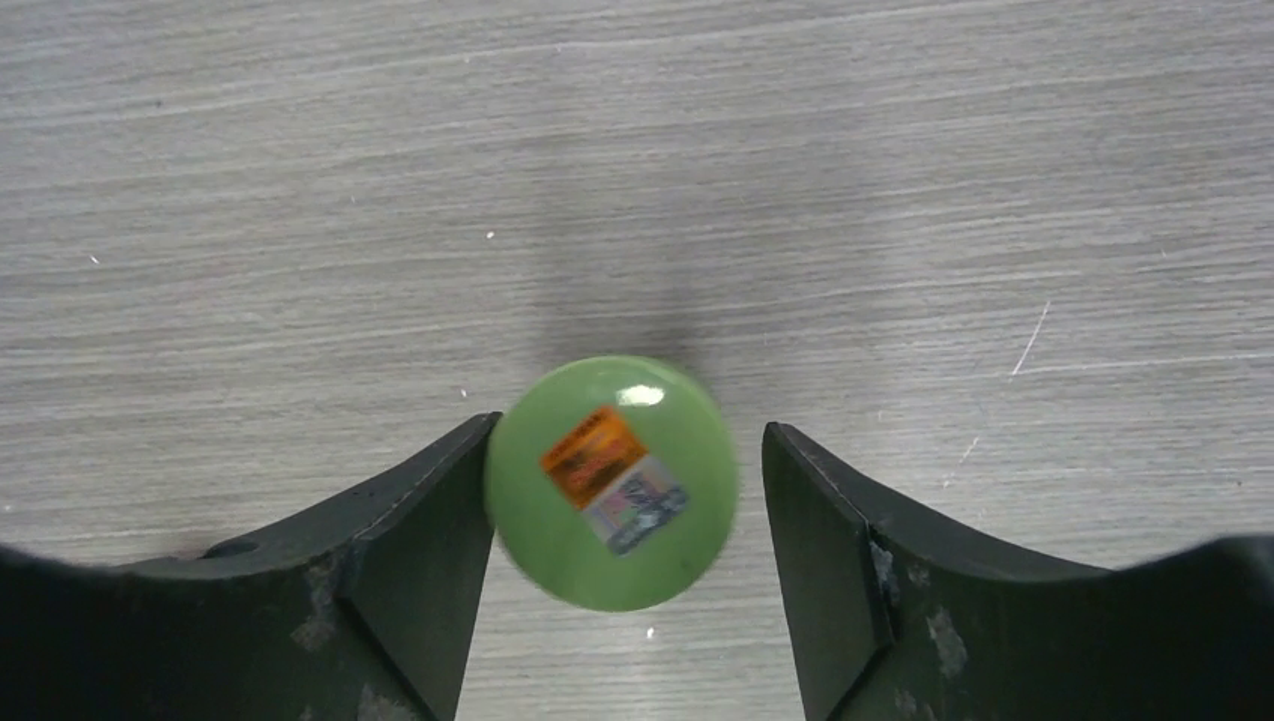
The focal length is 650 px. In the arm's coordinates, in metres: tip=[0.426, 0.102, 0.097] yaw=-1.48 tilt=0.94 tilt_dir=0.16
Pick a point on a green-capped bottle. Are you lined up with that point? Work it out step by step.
Green-capped bottle: at (612, 481)
Where the gripper would land if lowered straight down: (627, 435)
Offset right in the picture ≈ 0.000 m
Offset up in the picture ≈ -0.008 m
Picture right, in the arm's axes = (cos(yaw), sin(yaw)) = (cos(-1.48), sin(-1.48)) = (0.091, -0.996)
Picture up, in the arm's axes = (-sin(yaw), cos(yaw)) = (0.996, 0.091)
Move = offset right × picture right + offset up × picture up = 0.000 × (0.091, -0.996) + (-0.008) × (0.996, 0.091) = (-0.008, -0.001) m
Target = tip + move = (0.426, 0.102) + (-0.008, -0.001) = (0.418, 0.101) m
Length of the move = √((-0.008)² + (-0.001)²) = 0.008 m
Lined up (within 0.02 m)? 0.008 < 0.02, so yes
